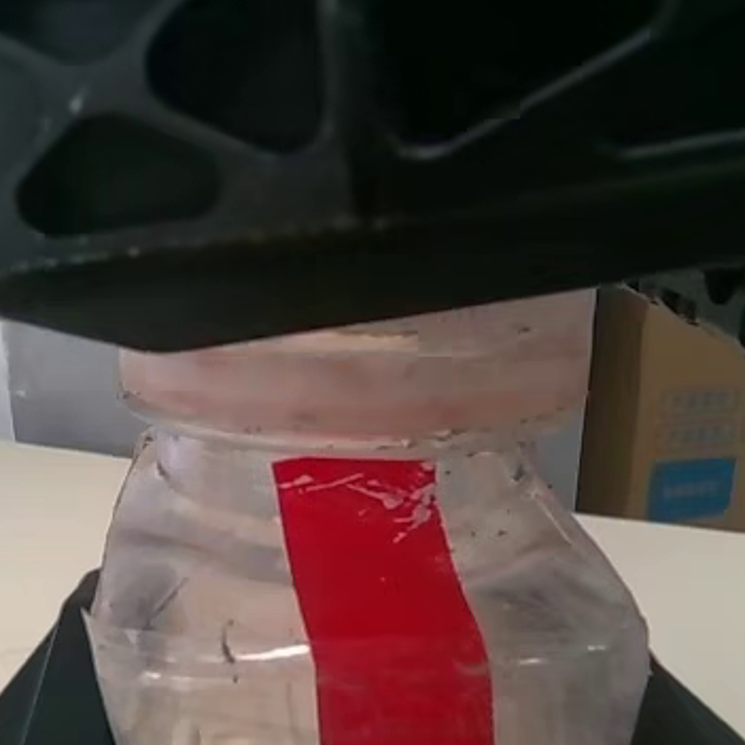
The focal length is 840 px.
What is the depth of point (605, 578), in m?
0.07
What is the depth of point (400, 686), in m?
0.06
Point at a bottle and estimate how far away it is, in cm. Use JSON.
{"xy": [372, 656], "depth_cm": 5.7}
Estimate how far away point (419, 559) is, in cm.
5.9
